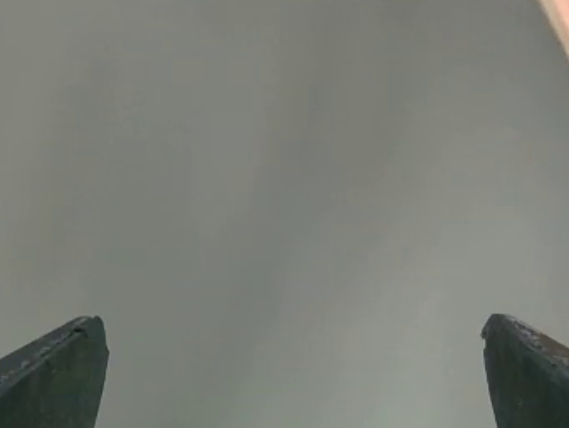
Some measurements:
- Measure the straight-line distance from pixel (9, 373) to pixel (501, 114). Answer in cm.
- Approximately 37.3 centimeters.
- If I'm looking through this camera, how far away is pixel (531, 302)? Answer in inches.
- Approximately 16.1 inches.
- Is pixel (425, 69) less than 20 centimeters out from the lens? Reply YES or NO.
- NO.
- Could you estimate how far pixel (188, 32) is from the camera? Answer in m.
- Approximately 0.393 meters.
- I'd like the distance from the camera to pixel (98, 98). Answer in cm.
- Approximately 38.2 centimeters.
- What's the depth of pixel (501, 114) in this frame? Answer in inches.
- Approximately 16.5 inches.
